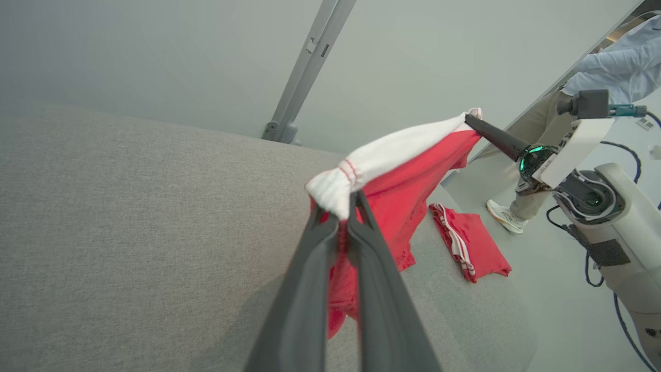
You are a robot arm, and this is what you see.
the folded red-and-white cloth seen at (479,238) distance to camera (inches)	21.7
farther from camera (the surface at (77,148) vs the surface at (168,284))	surface at (77,148)
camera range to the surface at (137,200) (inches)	10.7
